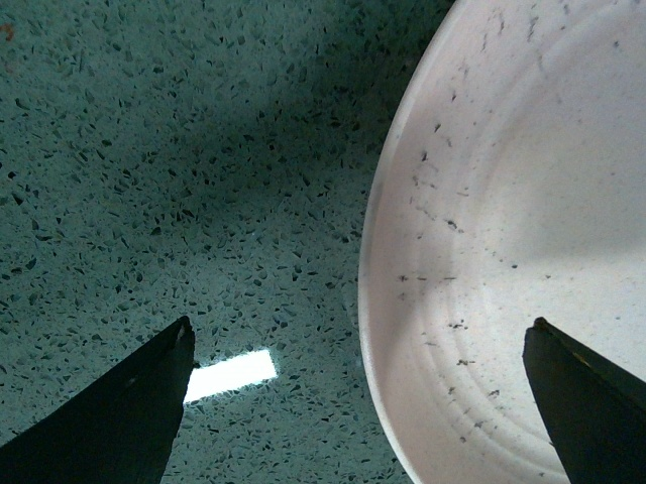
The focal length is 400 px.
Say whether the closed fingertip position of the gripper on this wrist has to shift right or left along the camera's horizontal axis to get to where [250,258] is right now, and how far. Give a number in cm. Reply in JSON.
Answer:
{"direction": "left", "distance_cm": 3.1}

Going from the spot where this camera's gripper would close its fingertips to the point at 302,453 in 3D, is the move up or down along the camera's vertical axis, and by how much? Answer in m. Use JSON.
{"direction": "down", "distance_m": 0.051}

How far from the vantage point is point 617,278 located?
0.414 ft

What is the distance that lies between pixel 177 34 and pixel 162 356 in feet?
0.272

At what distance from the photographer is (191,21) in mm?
106

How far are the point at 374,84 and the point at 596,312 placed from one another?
0.101 metres

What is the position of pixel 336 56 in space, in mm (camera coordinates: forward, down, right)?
(109, -52, 4)

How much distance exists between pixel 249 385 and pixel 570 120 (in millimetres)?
128

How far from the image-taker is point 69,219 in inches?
4.62

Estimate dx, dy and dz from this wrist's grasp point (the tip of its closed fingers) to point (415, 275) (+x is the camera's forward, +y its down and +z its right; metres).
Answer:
(0.019, -0.013, 0.019)

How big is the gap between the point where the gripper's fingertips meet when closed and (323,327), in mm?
29

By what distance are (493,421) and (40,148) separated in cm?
16.5

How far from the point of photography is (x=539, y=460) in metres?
0.142

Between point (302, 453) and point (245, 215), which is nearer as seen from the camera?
point (245, 215)

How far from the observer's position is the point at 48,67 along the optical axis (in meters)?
0.107

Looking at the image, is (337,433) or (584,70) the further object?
(337,433)

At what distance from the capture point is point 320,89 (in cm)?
11.1

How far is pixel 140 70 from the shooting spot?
108 millimetres

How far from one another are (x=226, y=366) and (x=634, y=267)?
134 millimetres

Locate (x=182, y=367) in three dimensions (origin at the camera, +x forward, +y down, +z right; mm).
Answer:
(92, 27, -32)

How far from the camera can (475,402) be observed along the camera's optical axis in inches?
5.27

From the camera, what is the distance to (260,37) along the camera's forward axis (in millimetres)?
108

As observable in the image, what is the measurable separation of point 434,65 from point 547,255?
71 millimetres

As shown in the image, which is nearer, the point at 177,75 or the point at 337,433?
the point at 177,75

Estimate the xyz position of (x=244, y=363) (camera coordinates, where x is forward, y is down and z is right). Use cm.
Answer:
(13.1, 3.8, -2.5)
